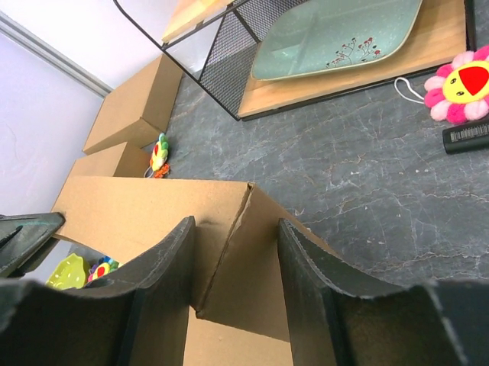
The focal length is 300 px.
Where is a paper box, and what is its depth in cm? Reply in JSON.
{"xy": [134, 112], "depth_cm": 60.8}
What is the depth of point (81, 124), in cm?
79.0
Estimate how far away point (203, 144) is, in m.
0.509
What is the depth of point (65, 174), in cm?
74.9
